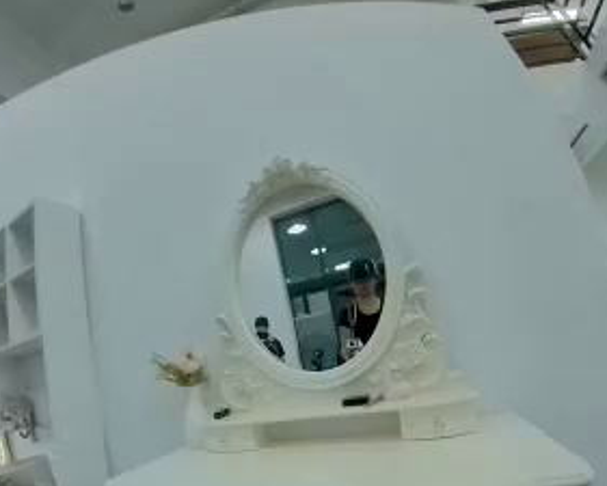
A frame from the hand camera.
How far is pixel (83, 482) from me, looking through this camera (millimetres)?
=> 853 mm, roughly.
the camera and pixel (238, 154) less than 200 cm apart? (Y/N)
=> Y
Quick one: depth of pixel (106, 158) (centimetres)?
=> Estimated at 144.4 cm.
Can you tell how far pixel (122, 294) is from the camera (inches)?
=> 47.3 in, roughly.
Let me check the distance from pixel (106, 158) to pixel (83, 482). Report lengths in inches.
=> About 59.6 in.
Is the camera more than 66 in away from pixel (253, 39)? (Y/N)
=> N
